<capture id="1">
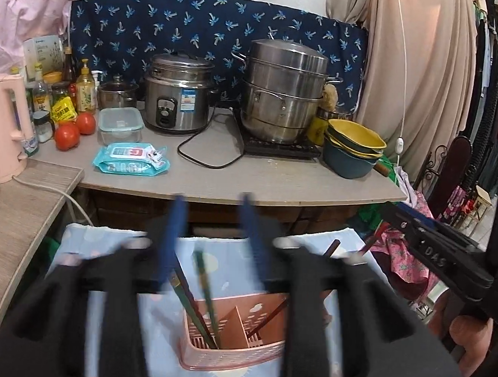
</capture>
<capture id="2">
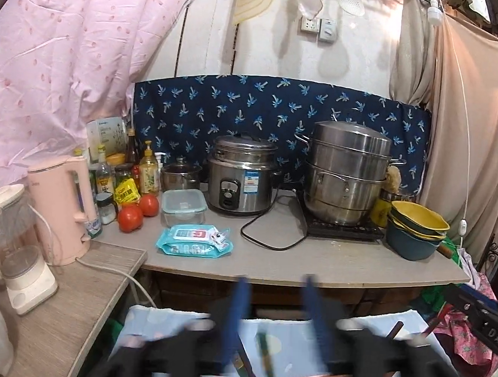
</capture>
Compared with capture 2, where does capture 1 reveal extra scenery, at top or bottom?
bottom
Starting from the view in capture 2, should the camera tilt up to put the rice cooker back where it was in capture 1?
no
